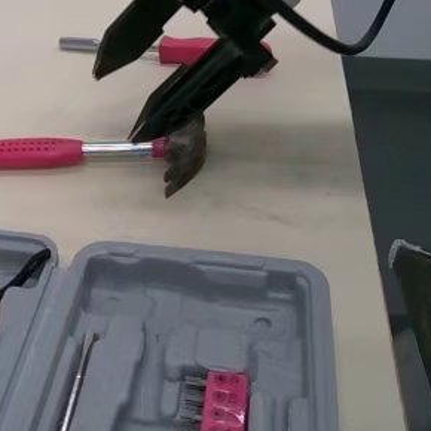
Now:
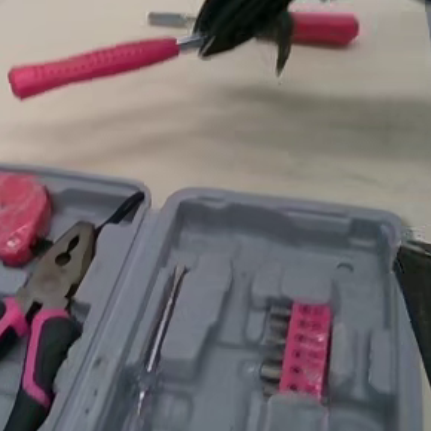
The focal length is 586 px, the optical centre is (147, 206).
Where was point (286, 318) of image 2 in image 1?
[201, 389]
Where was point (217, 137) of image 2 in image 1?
[129, 177]
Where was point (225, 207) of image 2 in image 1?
[136, 262]
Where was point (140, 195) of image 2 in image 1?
[46, 252]
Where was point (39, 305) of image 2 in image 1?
out of view
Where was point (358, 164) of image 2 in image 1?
[274, 203]
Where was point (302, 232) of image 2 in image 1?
[217, 286]
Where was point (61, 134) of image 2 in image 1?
out of view
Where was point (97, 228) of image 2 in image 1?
[0, 290]
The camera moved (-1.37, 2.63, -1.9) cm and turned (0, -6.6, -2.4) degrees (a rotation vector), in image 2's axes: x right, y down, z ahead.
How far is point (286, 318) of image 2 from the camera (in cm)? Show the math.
Same point in image 1: (201, 389)
Lens distortion: small
Without the rotation = (201, 389) rotated by (0, 6.6, 2.4) degrees = (262, 396)
Disparity in y = 396 - 318 = 78 px
Pixels from centre = 396 - 206 = 190 px
Depth = (focal length * move down - pixels from centre * move ahead) / disparity = (586 * 2.63 - 190 * (-1.9)) / 78 = (1541.18 - (-361)) / 78 = 1902.18 / 78 = 24.4 cm
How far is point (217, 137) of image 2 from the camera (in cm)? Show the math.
Same point in image 1: (129, 177)
Lens distortion: small
Without the rotation = (129, 177) rotated by (0, 6.6, 2.4) degrees = (198, 178)
Disparity in y = 178 - 137 = 41 px
Pixels from centre = 178 - 206 = -28 px
Depth = (focal length * move down - pixels from centre * move ahead) / disparity = (586 * 2.63 - (-28) * (-1.9)) / 41 = (1541.18 - 53.2) / 41 = 1487.98 / 41 = 36.3 cm
